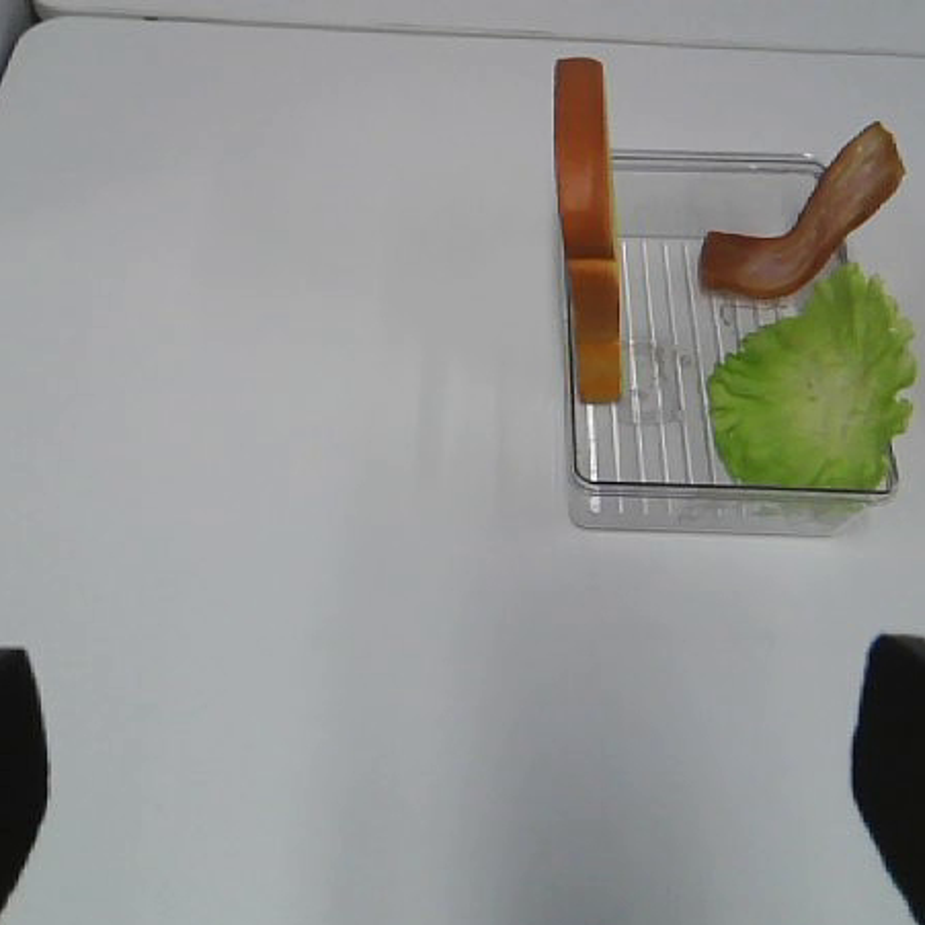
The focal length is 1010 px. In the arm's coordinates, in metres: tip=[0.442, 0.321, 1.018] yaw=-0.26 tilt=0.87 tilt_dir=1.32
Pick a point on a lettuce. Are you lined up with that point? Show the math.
Lettuce: at (817, 382)
Where the gripper would land if lowered straight down: (431, 919)
Offset right in the picture ≈ 0.176 m
Offset up in the picture ≈ 0.228 m
Picture right, in the arm's axes = (cos(yaw), sin(yaw)) = (cos(-0.26), sin(-0.26)) = (0.966, -0.257)
Picture up, in the arm's axes = (-sin(yaw), cos(yaw)) = (0.257, 0.966)
Move = offset right * picture right + offset up * picture up = 0.176 * (0.966, -0.257) + 0.228 * (0.257, 0.966) = (0.229, 0.175) m
Goal = tip + move = (0.442, 0.321) + (0.229, 0.175) = (0.671, 0.496) m
Distance to move = sqrt(0.229^2 + 0.175^2) = 0.288 m
Lined up (within 0.02 m)? 0.288 >= 0.02, so no
